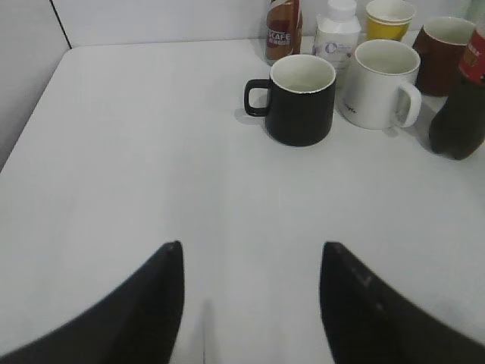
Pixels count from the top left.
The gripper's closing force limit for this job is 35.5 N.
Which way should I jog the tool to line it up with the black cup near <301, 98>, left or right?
Right.
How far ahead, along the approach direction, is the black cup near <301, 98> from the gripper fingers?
341 millimeters.
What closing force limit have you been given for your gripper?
My gripper's closing force limit is 35.5 N.
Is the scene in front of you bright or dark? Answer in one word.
Bright
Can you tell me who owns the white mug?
I can't tell who owns the white mug from this photo.
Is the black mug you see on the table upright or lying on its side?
The black mug is standing upright.
